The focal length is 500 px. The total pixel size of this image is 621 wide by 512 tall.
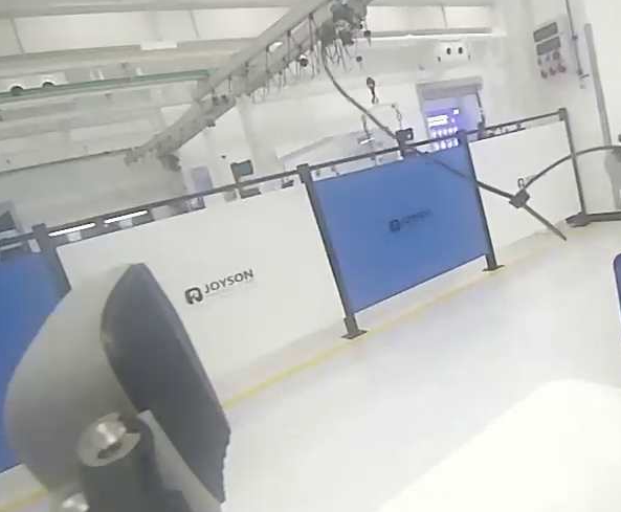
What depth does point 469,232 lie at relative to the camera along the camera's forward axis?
12.507ft

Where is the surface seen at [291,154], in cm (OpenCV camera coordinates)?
(-19.0, -109.3, 566.1)

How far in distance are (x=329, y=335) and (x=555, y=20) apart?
3179mm

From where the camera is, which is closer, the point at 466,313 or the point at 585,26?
the point at 466,313

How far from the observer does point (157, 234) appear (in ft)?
9.75

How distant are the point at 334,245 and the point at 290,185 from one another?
474 millimetres

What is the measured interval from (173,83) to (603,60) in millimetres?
4313

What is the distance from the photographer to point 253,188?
11.132ft

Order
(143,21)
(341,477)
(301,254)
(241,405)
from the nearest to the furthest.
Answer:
1. (341,477)
2. (241,405)
3. (301,254)
4. (143,21)

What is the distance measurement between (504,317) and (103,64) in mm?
4685

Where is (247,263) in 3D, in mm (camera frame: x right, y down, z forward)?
(-366, 46, 3177)

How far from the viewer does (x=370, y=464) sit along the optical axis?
74.17 inches

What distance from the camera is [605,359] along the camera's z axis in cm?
195.1

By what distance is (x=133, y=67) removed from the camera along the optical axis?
5665 mm

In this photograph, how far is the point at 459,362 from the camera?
2508mm

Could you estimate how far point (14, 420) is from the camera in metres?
0.09

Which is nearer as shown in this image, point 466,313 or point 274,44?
point 466,313

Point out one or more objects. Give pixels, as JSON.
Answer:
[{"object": "zip tie", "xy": [519, 197]}]
